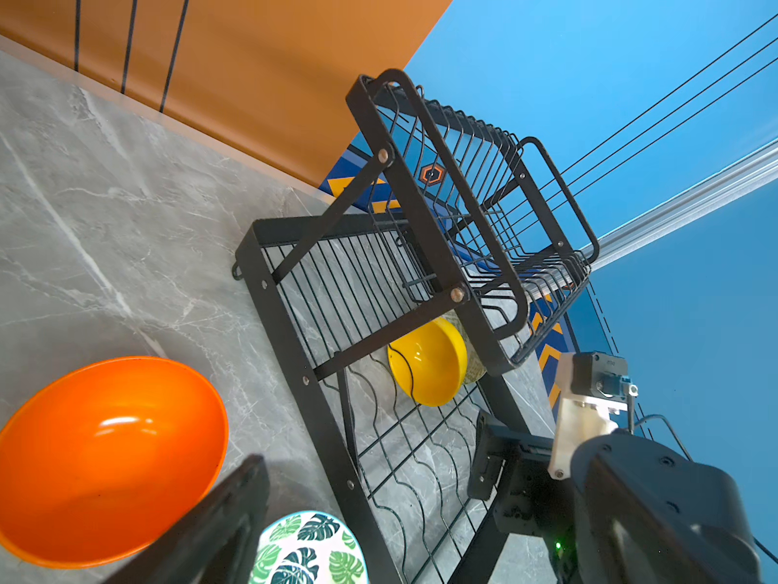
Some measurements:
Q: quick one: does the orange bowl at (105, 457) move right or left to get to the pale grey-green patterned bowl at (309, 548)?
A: right
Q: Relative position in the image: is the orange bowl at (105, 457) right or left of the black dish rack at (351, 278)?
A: left
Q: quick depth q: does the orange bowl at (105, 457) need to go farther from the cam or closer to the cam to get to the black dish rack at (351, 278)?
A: farther
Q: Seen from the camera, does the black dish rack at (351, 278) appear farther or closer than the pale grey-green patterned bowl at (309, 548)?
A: farther
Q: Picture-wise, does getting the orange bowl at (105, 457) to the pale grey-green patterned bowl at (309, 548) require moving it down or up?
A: down
